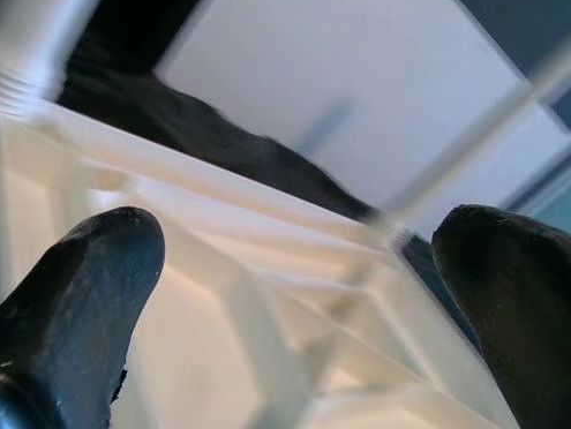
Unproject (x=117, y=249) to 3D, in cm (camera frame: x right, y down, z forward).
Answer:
(-2.9, 0.6, 7.9)

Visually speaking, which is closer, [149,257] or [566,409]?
[566,409]

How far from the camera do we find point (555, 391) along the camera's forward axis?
70 millimetres

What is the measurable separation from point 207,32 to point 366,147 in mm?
329

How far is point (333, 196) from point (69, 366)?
710 mm

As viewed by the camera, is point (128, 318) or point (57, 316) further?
point (128, 318)

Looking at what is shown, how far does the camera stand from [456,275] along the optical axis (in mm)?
99

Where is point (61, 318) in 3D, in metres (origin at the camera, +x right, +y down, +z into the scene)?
(-0.030, 0.014, 0.060)

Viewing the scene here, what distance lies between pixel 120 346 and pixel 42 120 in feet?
0.826

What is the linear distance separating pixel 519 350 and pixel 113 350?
0.225ft

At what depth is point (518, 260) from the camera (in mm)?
79

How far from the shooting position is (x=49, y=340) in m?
0.058

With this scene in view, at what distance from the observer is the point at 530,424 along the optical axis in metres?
0.076

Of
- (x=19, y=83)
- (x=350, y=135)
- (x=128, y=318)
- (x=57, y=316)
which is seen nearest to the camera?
(x=57, y=316)

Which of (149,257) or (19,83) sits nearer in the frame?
(149,257)

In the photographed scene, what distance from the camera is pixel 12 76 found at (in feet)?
0.903

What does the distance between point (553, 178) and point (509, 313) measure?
101.0 cm

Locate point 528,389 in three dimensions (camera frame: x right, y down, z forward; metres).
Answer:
(0.039, 0.028, 0.076)

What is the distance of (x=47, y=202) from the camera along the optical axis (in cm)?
26.2

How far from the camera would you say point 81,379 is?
0.065m

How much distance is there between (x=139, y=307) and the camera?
0.303ft

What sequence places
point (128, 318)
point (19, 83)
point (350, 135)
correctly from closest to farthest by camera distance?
point (128, 318) < point (19, 83) < point (350, 135)
